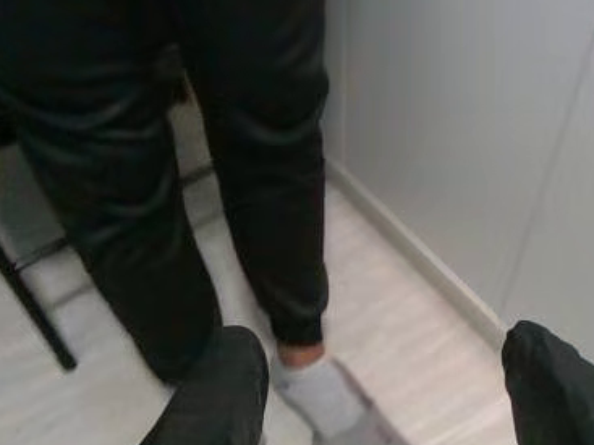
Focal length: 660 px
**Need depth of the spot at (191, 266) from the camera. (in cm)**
It's about 71 cm away.

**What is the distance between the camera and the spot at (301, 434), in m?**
Around 0.89 m.

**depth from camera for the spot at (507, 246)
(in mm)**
The camera is 804 mm from the spot at (507, 246).

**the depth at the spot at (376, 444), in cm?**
It's about 82 cm away.

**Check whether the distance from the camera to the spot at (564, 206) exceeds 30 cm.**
yes

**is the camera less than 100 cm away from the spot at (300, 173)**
yes

